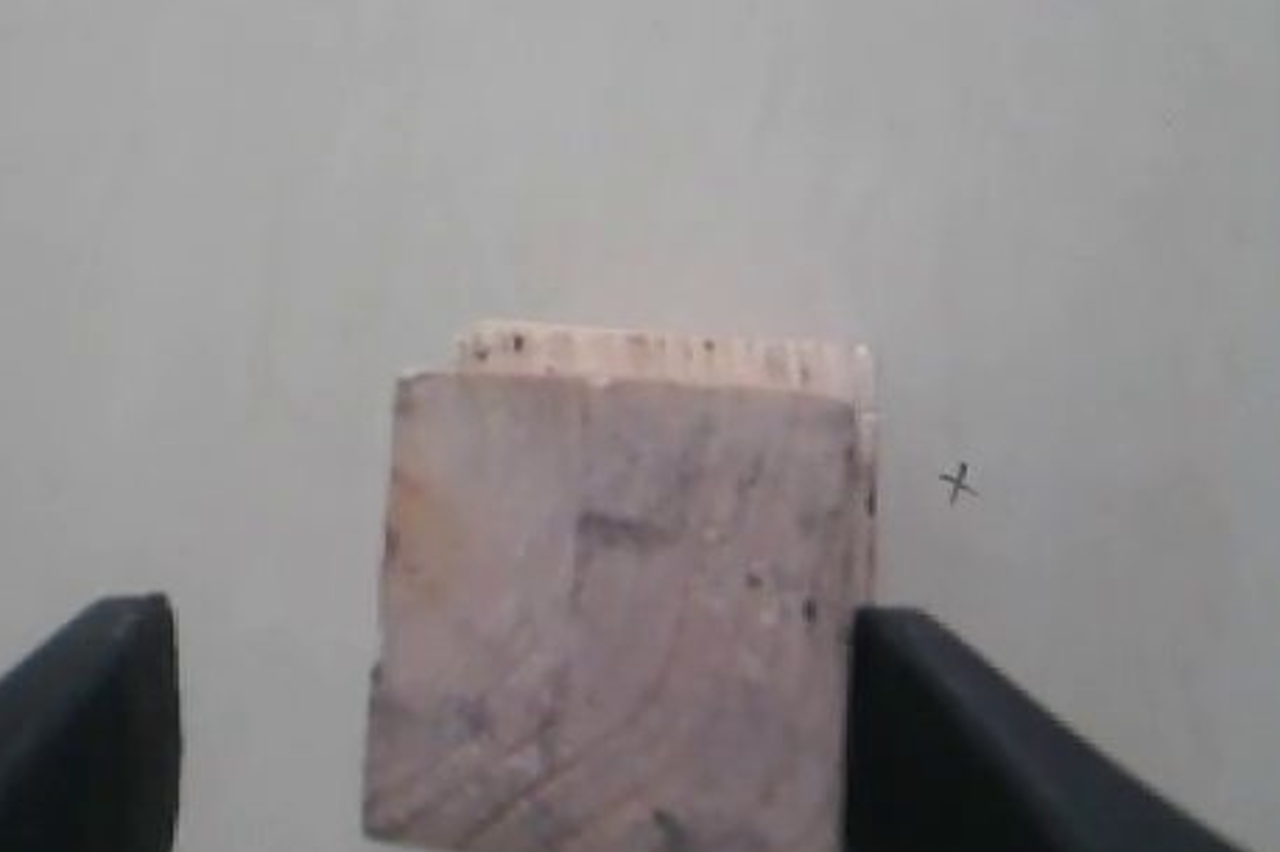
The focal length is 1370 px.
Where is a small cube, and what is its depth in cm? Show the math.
Location: (630, 532)
Edges: (380, 581), (851, 621)
Apparent size = sqrt((851 - 380)**2 + (621 - 581)**2) = 473 px
Real size ~ 3.7 cm
Distance = focal length * real size / apparent size = 1370 * 3.7 / 473 = 10.7 cm
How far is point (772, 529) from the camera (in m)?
0.107
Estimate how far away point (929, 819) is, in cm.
9.9
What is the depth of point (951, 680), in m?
0.102
